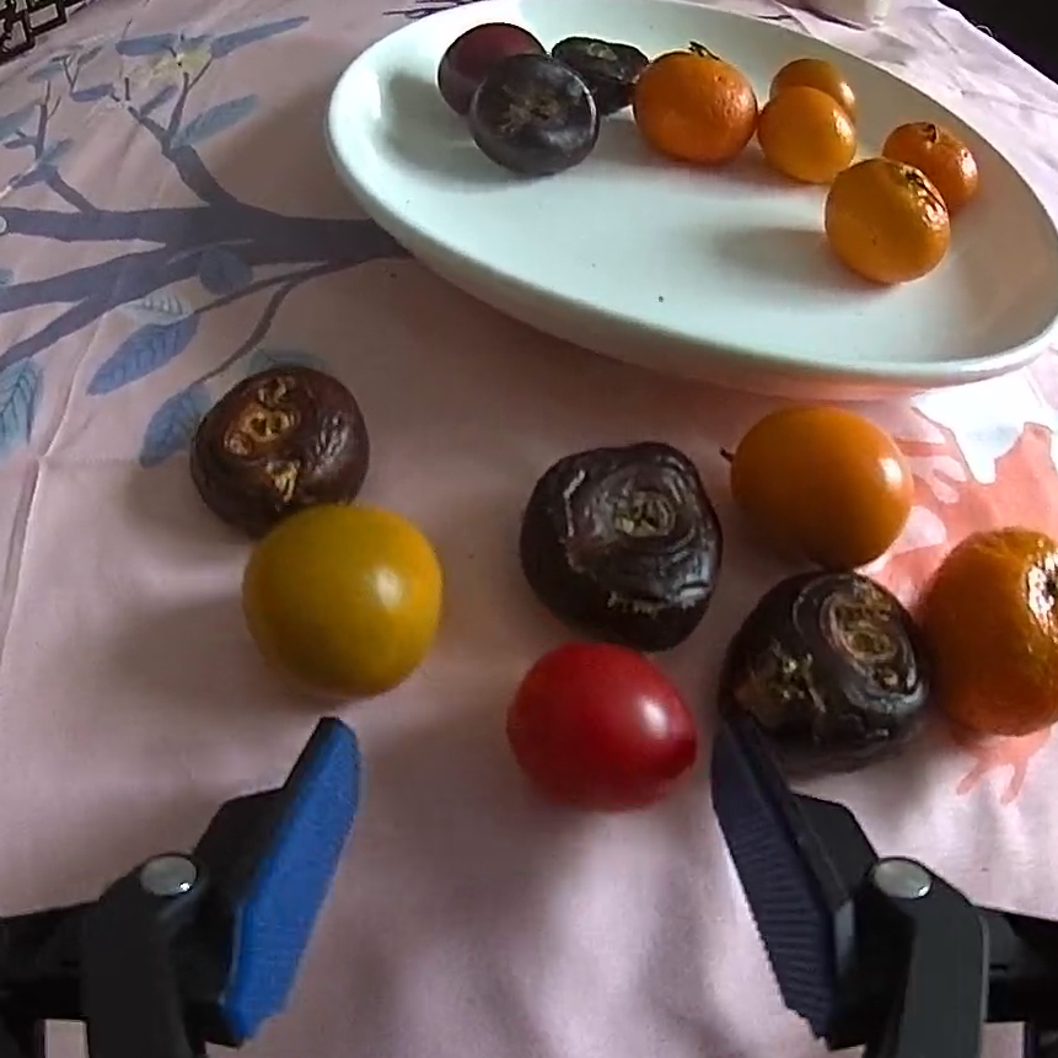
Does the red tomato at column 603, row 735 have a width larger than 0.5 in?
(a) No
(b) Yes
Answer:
b
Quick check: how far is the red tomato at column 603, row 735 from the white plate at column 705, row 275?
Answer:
6 in
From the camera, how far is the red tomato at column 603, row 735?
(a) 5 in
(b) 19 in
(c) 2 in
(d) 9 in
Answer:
a
